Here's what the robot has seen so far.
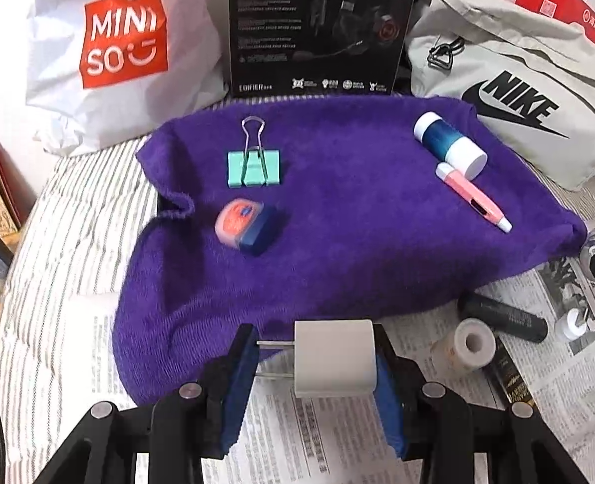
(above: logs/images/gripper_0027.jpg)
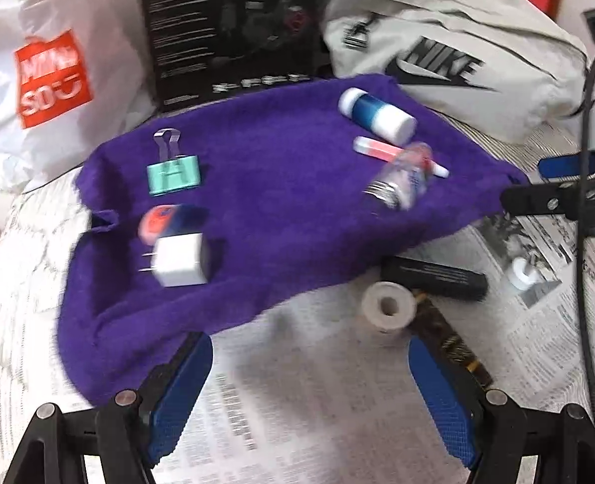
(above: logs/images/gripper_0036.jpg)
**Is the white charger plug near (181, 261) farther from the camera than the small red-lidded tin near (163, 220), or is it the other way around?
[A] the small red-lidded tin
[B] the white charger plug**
A

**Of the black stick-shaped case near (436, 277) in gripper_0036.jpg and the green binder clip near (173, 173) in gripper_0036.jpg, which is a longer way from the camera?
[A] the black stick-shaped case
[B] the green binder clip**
B

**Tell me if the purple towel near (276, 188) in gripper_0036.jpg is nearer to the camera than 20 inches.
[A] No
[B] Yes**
B

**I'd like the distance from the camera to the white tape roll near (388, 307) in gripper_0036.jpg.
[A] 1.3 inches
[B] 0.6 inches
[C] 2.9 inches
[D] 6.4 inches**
D

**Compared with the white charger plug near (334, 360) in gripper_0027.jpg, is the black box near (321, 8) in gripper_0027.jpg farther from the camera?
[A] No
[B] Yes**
B

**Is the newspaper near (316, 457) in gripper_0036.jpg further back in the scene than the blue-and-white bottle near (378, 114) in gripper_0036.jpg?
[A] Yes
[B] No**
B

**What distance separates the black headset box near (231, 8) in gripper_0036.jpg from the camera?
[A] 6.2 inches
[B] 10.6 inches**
B

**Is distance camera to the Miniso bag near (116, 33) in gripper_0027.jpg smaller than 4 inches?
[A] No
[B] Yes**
A

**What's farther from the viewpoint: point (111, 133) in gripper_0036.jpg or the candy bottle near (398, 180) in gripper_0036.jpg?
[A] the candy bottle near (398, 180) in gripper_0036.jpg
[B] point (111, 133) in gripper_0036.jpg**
B

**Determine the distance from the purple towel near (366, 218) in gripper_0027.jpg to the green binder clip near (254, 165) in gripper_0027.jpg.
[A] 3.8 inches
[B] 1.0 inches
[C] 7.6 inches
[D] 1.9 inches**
A

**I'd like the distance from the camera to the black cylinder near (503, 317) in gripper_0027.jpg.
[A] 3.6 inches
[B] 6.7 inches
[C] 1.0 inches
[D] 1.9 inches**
B

